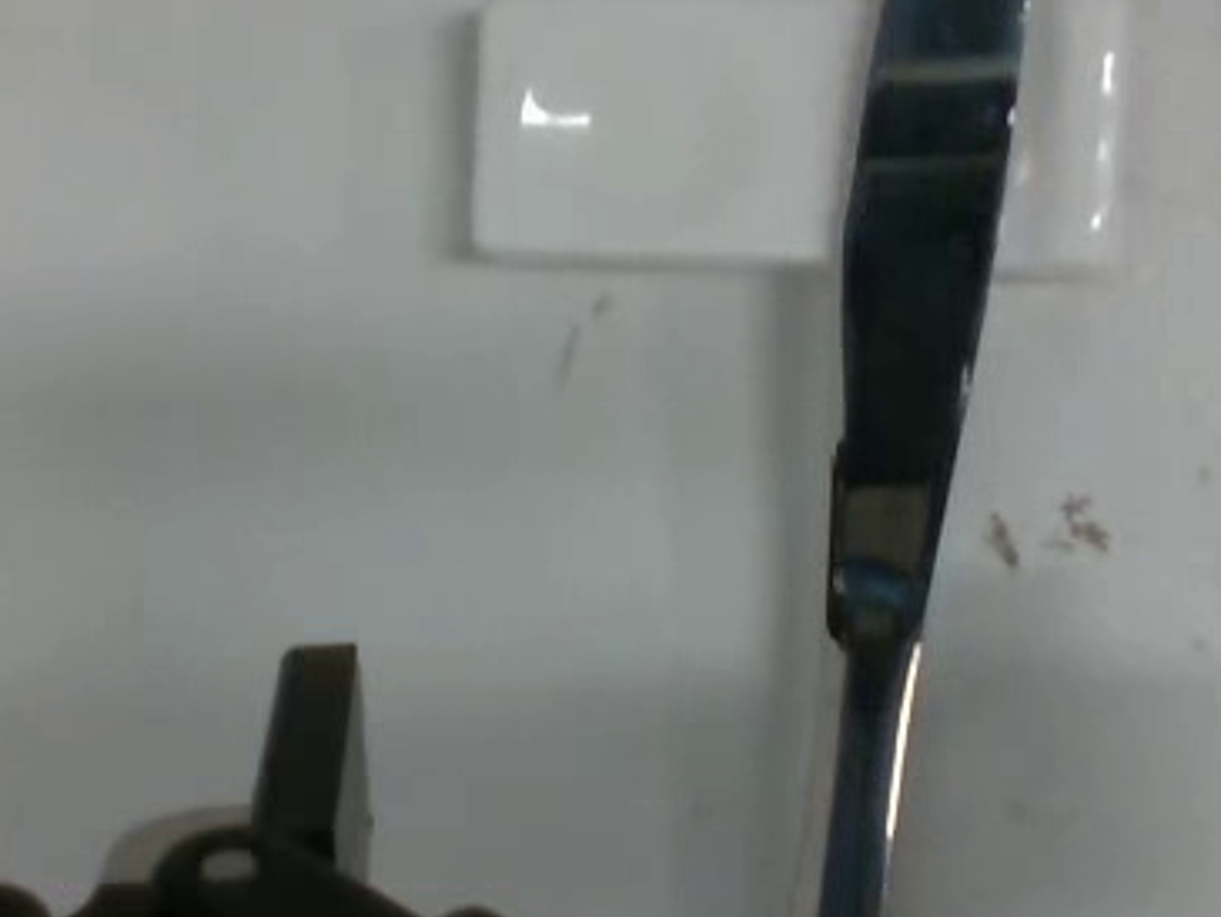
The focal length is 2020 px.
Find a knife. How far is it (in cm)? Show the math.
Position in the image: (934, 292)
Opposite edges: (841, 313), (980, 334)
Size in pixels = sqrt((980 - 841)^2 + (334 - 313)^2) = 141 px
True size: about 1.6 cm
Distance from the camera = focal length * true size / size in pixels = 2020 * 1.6 / 141 = 22.9 cm
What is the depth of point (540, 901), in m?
0.266
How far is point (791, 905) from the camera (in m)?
0.259
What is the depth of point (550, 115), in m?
0.249
